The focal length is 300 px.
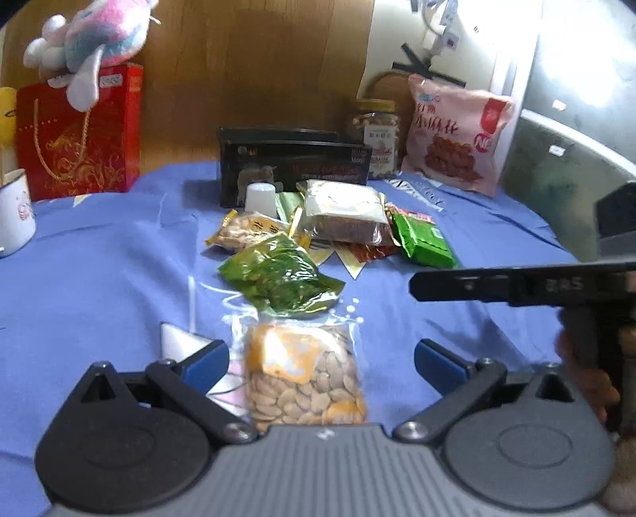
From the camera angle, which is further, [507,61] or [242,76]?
[507,61]

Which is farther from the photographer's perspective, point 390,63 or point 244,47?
point 390,63

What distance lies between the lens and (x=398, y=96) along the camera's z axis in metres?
0.550

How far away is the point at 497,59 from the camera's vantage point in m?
0.560

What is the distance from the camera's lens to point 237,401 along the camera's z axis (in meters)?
0.159

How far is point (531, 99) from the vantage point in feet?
1.725

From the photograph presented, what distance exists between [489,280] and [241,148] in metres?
0.298

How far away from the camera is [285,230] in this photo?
0.956 ft

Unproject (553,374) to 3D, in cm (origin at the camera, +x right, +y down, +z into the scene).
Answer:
(7.3, 3.2, 6.9)

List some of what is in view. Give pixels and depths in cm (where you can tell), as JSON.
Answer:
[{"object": "jar", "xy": [374, 131], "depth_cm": 49.5}, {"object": "bright green packet", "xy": [425, 239], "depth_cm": 30.9}, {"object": "peanut packet", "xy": [247, 233], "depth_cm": 27.2}, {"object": "white cup", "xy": [260, 197], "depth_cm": 30.2}, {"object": "dark green foil packet", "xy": [282, 278], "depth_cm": 23.8}, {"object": "mug", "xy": [14, 211]}]

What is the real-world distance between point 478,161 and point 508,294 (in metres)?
0.517

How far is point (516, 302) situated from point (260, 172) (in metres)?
0.311

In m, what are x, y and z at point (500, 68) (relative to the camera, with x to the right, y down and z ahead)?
(0.486, -0.568, 0.567)

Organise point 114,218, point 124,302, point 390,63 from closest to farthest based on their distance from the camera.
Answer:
point 124,302 < point 114,218 < point 390,63

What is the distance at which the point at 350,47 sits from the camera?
453 mm

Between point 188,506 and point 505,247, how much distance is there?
0.468 m

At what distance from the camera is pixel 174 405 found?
7.1 cm

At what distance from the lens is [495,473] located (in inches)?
1.58
